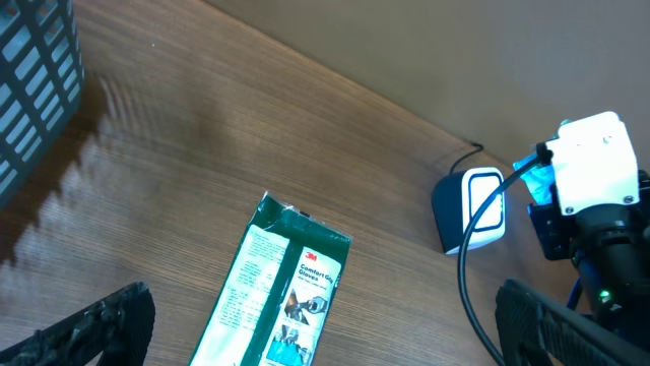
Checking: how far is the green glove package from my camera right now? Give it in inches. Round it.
Looks like 15 inches.
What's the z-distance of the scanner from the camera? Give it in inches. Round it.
Around 20 inches.
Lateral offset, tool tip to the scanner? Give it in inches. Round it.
Maybe 7 inches to the right.
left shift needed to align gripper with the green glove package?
yep
